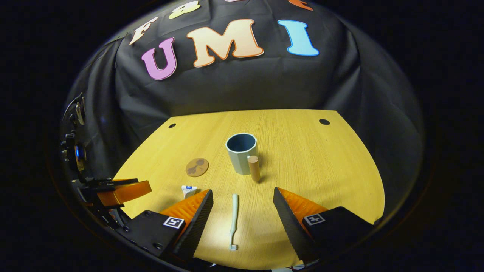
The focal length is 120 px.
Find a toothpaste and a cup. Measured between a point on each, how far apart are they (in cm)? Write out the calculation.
Toothpaste: at (187, 189), depth ≈ 27.3 cm
Cup: at (241, 144), depth ≈ 34.4 cm
Difference in the image plane ≈ 19.7 cm
Depth difference = 34.4 - 27.3 = 7.1 cm
Total distance = sqrt(difference in the image plane^2 + depth difference^2) = sqrt(19.7^2 + 7.1^2) = 20.9 cm
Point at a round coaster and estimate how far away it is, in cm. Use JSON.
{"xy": [197, 166], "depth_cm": 37.2}
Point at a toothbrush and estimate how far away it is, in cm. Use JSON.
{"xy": [236, 197], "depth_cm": 26.6}
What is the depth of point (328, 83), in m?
0.482
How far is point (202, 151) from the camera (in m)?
0.435
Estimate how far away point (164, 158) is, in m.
0.419
